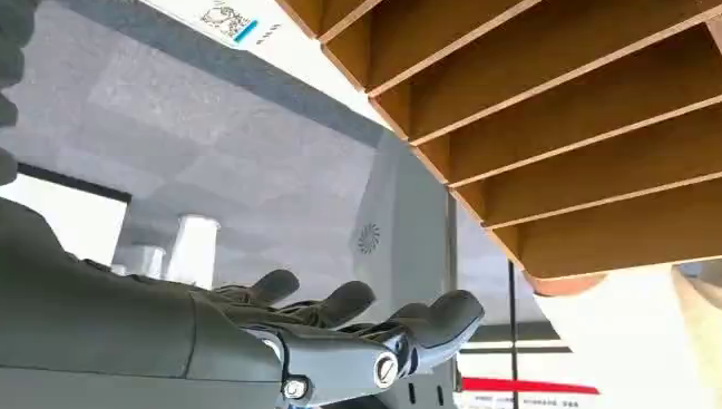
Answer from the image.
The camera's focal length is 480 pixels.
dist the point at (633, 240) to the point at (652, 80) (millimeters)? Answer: 61
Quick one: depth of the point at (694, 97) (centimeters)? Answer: 12.9
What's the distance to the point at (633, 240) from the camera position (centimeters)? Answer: 17.5
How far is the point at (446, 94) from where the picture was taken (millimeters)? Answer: 166
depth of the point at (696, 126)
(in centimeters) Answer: 14.8
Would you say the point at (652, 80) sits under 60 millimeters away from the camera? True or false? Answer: False
